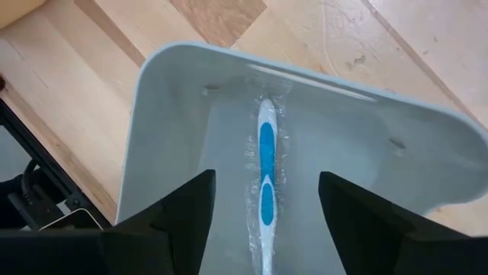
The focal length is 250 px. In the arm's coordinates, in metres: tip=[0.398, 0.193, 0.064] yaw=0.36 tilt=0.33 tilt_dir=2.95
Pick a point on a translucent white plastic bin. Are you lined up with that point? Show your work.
Translucent white plastic bin: at (339, 128)
Spot straight below the gripper: (287, 146)
Offset right in the image ~ 0.034 m
Offset up in the image ~ 0.015 m
Image right, in the arm's axes = (cos(yaw), sin(yaw)) = (cos(0.36), sin(0.36)) = (0.936, 0.352)
Image up, in the arm's axes = (-sin(yaw), cos(yaw)) = (-0.352, 0.936)
Move = offset right * image right + offset up * image up = 0.034 * (0.936, 0.352) + 0.015 * (-0.352, 0.936) = (0.027, 0.026) m
Target = tip + move = (0.398, 0.193) + (0.027, 0.026) = (0.425, 0.219) m
Length of the move = sqrt(0.027**2 + 0.026**2) = 0.037 m
Lined up (within 0.02 m)? 0.037 >= 0.02, so no
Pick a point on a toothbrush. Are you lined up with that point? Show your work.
Toothbrush: at (267, 118)
Spot straight below the gripper: (287, 146)
Offset right in the image ~ -0.014 m
Offset up in the image ~ 0.020 m
Image right, in the arm's axes = (cos(yaw), sin(yaw)) = (cos(0.36), sin(0.36)) = (0.936, 0.352)
Image up, in the arm's axes = (-sin(yaw), cos(yaw)) = (-0.352, 0.936)
Move = offset right * image right + offset up * image up = -0.014 * (0.936, 0.352) + 0.020 * (-0.352, 0.936) = (-0.020, 0.014) m
Target = tip + move = (0.398, 0.193) + (-0.020, 0.014) = (0.378, 0.207) m
Length of the move = sqrt((-0.020)**2 + 0.014**2) = 0.024 m
Lined up (within 0.02 m)? 0.024 >= 0.02, so no
